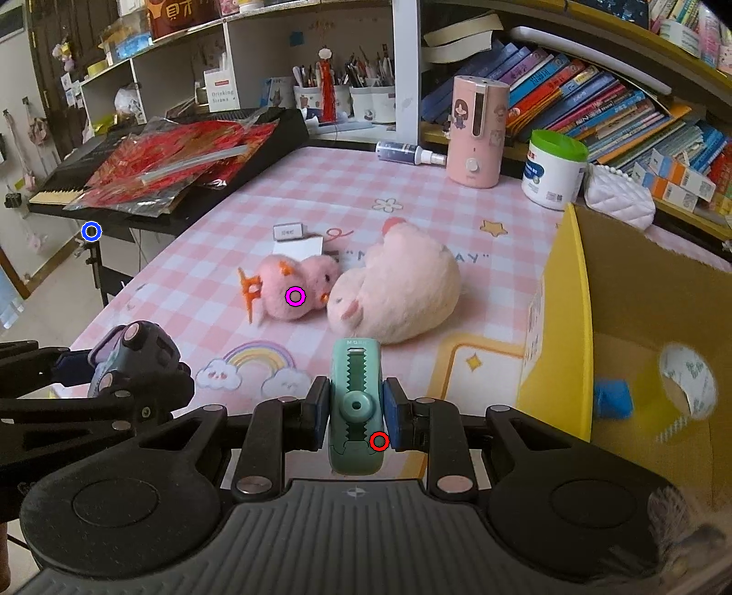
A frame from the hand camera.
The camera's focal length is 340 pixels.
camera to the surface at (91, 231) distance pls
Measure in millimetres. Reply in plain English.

971 millimeters.

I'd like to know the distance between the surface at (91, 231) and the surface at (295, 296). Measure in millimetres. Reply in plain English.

About 1177 millimeters apart.

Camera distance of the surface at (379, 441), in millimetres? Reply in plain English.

Approximately 120 millimeters.

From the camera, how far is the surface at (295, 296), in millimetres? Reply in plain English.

About 277 millimeters.

